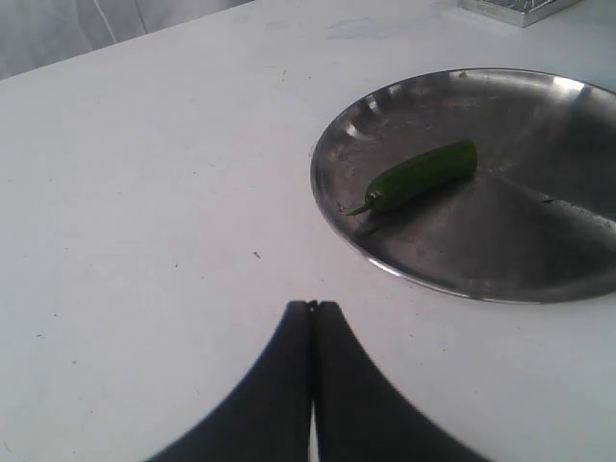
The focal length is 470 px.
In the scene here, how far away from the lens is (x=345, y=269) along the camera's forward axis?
30.7cm

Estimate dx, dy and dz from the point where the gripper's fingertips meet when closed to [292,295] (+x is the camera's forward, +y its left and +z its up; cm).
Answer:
(17.7, 1.1, -2.3)

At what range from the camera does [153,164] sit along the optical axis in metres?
0.435

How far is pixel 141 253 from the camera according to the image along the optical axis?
34.7 centimetres

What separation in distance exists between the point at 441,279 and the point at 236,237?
146 mm

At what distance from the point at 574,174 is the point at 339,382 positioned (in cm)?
32.3

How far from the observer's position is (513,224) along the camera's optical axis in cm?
31.3

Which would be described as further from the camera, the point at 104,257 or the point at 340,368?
the point at 104,257

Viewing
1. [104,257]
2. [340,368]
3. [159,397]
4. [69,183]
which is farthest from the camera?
[69,183]

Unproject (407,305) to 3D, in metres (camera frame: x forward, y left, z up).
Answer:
(0.281, -0.059, -0.057)

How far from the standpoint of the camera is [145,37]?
700 mm

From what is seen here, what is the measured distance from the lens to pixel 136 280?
0.328 meters

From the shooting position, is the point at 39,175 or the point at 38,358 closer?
the point at 38,358

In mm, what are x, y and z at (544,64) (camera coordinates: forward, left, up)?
(470, -233, 142)

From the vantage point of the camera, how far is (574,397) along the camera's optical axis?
229mm

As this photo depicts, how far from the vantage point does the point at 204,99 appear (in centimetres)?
51.7

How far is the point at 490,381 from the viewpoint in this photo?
0.240 meters

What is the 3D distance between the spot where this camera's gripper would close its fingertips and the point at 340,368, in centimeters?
3.6

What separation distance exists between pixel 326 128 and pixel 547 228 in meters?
0.188

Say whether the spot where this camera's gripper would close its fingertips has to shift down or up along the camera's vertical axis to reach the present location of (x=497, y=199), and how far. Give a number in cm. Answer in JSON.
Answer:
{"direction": "up", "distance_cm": 3.8}

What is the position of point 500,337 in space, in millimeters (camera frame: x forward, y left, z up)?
(258, -104, -69)

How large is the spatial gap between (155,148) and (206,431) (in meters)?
0.420

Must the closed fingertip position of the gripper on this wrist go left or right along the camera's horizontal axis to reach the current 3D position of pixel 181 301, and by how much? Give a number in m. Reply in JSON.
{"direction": "left", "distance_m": 0.083}

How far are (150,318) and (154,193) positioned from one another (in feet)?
0.429

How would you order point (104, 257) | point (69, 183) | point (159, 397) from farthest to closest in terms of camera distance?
point (69, 183) > point (104, 257) > point (159, 397)

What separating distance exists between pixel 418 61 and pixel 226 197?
270 mm

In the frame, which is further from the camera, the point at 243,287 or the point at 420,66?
the point at 420,66
